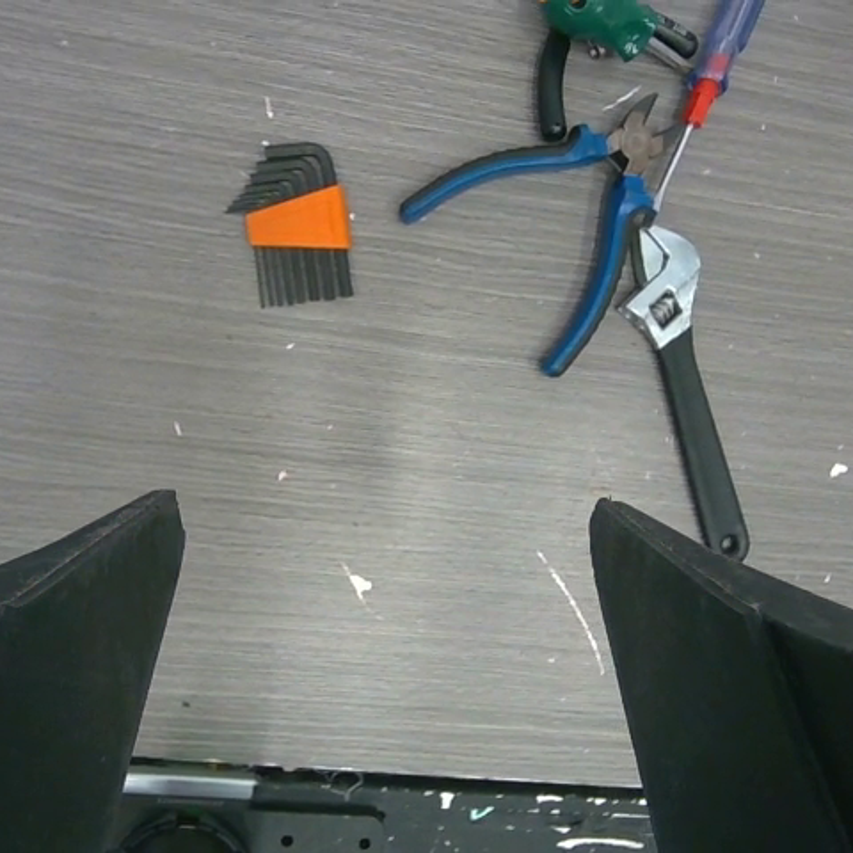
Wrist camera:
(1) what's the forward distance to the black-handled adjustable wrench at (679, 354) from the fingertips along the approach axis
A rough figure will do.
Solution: Projected onto the approach axis, the distance from the fingertips to the black-handled adjustable wrench at (679, 354) comes to 19 centimetres.
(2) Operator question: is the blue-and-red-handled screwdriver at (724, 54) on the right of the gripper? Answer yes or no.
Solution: yes
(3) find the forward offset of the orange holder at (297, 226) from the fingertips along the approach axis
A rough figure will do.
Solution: The orange holder at (297, 226) lies ahead of the gripper tips, along the gripper axis, by 21 centimetres.
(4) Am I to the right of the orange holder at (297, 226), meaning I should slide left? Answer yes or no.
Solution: yes
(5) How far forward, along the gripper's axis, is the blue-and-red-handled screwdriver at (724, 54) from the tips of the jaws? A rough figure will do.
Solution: Counting only the direction the gripper points, the blue-and-red-handled screwdriver at (724, 54) is ahead of the jaw tips by 30 centimetres.
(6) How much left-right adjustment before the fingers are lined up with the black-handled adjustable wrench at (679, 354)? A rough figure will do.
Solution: Centering the tool tip on the black-handled adjustable wrench at (679, 354) calls for a sideways translation of 15 centimetres to the right.
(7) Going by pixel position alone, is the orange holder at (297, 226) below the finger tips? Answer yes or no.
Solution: No.
